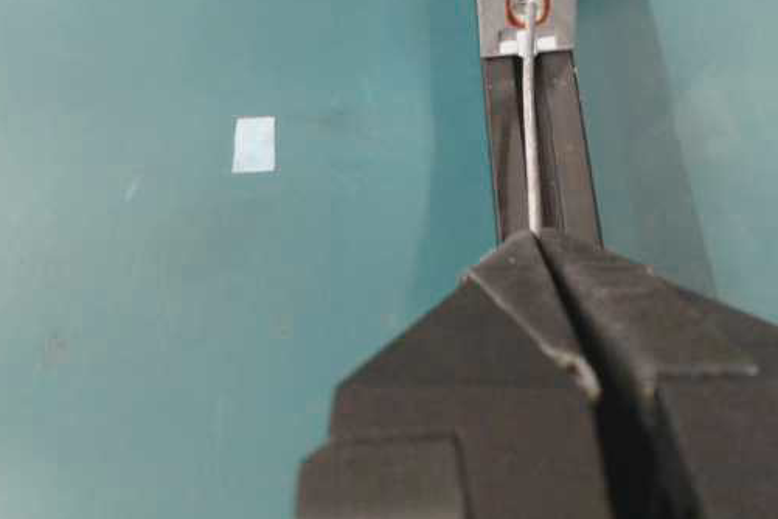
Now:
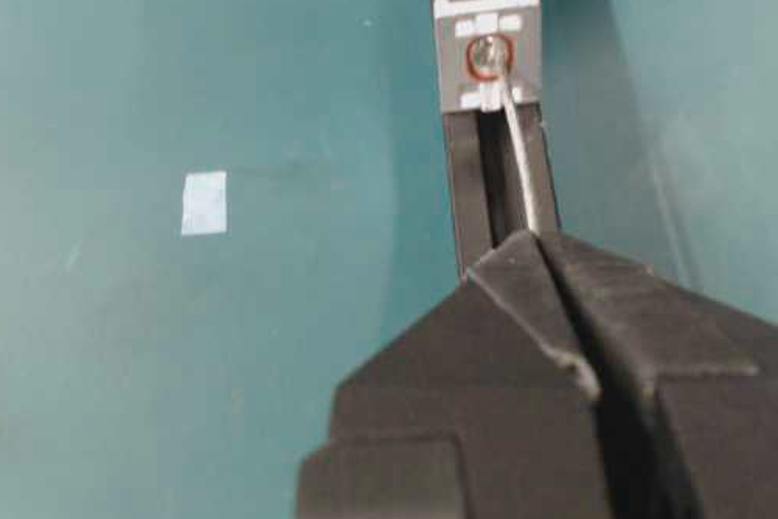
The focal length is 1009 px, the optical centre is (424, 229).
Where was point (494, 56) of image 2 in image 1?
[532, 4]
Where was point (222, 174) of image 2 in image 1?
[271, 120]
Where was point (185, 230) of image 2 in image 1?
[236, 168]
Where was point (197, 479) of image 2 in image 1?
[246, 394]
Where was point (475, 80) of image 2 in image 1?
[514, 26]
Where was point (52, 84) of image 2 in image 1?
[110, 33]
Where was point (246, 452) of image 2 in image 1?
[291, 371]
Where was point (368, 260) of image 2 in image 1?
[407, 199]
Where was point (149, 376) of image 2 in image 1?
[202, 301]
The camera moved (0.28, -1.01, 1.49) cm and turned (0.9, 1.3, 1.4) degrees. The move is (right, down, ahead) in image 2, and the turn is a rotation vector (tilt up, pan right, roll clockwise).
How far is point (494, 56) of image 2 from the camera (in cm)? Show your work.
Match in image 1: (532, 4)
Lens distortion: small
Without the rotation = (532, 4) rotated by (-0.9, -1.3, -1.4) degrees = (503, 19)
Shift in y = 19 − 56 = -37 px
Pixels from centre = 19 − 229 = -210 px
Depth = (focal length × move down − pixels from centre × move ahead) ÷ shift = (1009 × (-1.01) − (-210) × 1.49) ÷ (-37) = (-1019.09 − (-312.9)) ÷ (-37) = -706.19 ÷ (-37) = 19.1 cm
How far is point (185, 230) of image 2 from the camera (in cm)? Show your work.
Match in image 1: (236, 168)
Lens distortion: small
Without the rotation = (236, 168) rotated by (-0.9, -1.3, -1.4) degrees = (211, 189)
Shift in y = 189 − 230 = -41 px
Pixels from centre = 189 − 229 = -40 px
Depth = (focal length × move down − pixels from centre × move ahead) ÷ shift = (1009 × (-1.01) − (-40) × 1.49) ÷ (-41) = (-1019.09 − (-59.6)) ÷ (-41) = -959.49 ÷ (-41) = 23.4 cm
